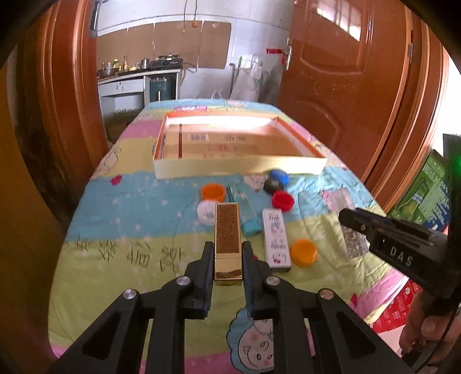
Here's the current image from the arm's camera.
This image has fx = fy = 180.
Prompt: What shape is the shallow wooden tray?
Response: Rectangular

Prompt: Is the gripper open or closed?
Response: Closed

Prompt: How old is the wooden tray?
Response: The photo can't show how old the tray is.

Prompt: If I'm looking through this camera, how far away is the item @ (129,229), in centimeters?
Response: 17.6

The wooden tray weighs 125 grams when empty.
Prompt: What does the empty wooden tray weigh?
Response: The empty wooden tray weighs 125 grams.

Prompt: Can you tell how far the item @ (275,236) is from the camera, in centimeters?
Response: 18.5

